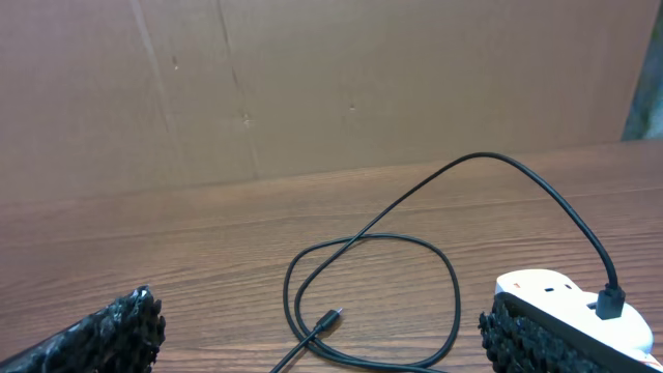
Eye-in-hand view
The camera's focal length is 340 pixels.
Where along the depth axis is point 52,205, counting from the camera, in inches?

Depth: 26.4 in.

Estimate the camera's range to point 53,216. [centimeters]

It's roughly 62.4 cm from the lens.

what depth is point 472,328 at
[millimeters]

It's roughly 295 mm from the lens.

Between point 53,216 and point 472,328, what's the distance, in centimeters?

Somewhere around 72.6 cm.

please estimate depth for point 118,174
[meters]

I'd say 0.661 m.

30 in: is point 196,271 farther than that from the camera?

No

